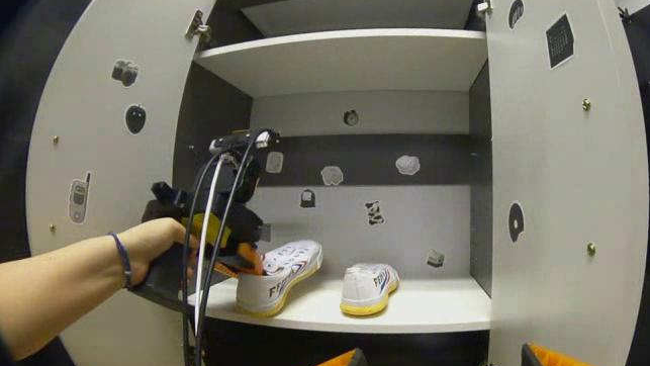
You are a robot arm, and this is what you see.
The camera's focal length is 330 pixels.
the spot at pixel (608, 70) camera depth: 113 mm.
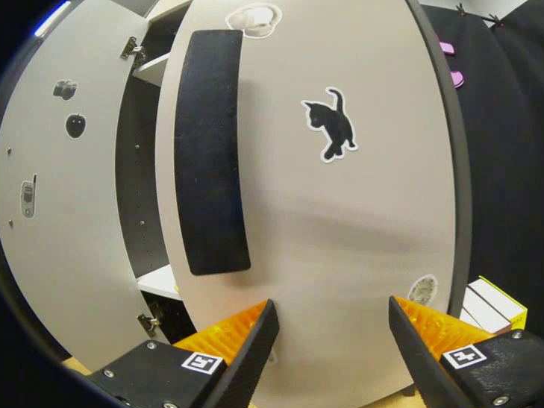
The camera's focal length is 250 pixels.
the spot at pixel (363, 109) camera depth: 149 mm.
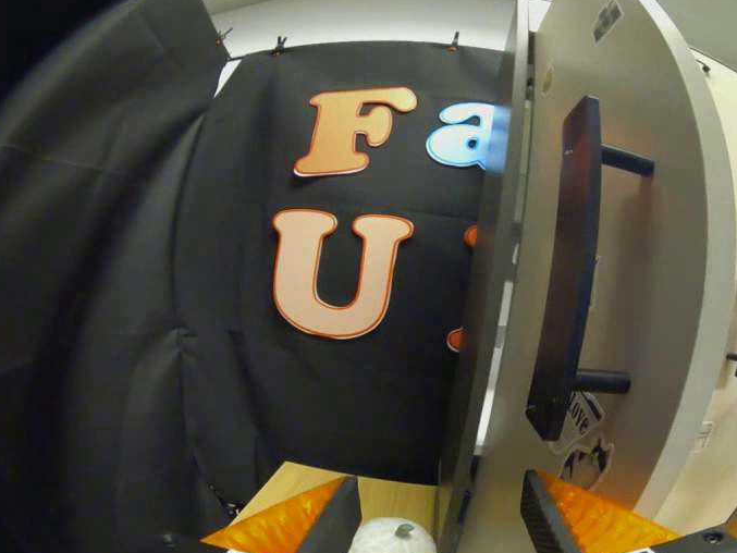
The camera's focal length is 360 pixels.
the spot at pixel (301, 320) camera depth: 784 mm.
